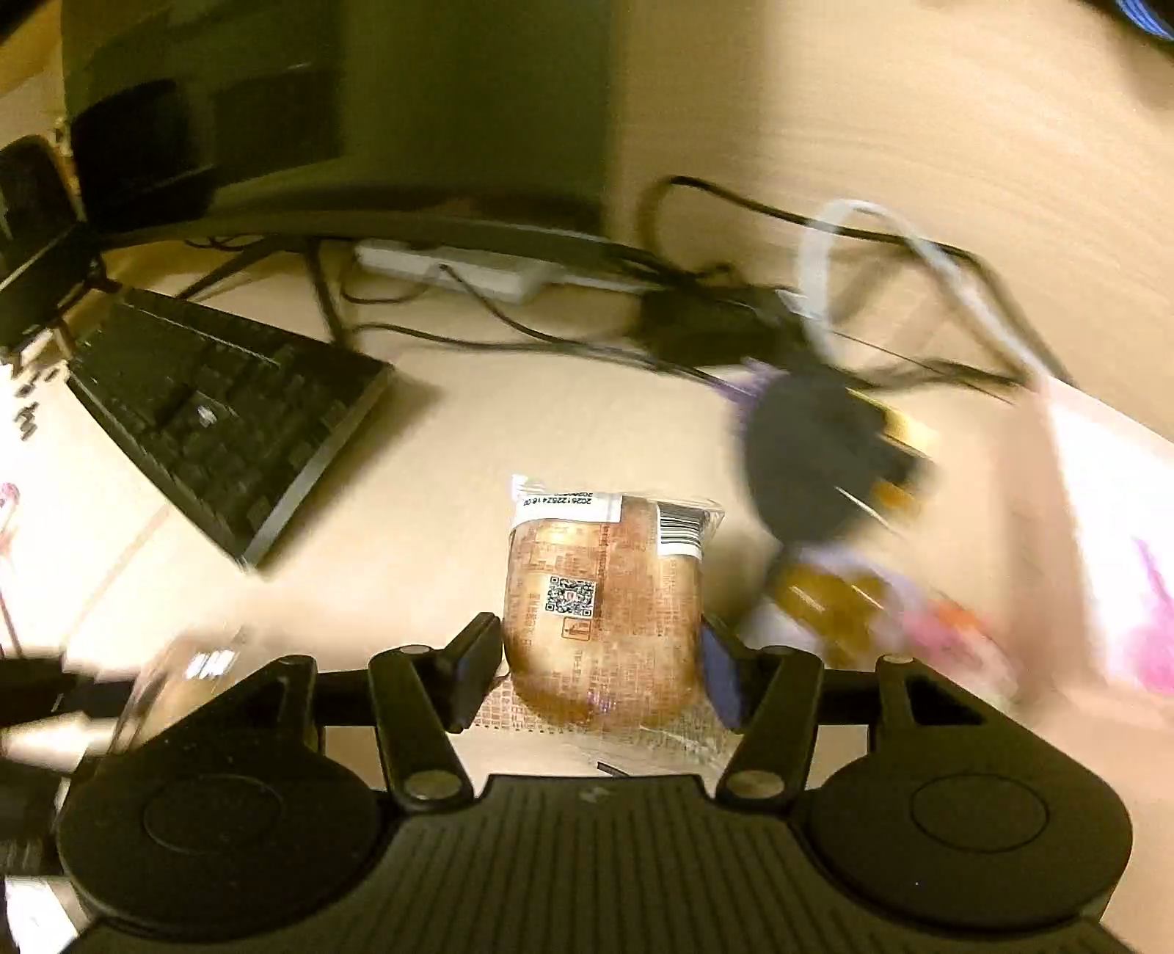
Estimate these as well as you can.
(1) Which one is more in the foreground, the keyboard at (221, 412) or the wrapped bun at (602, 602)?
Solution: wrapped bun
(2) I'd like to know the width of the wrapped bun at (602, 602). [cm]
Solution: 4.9
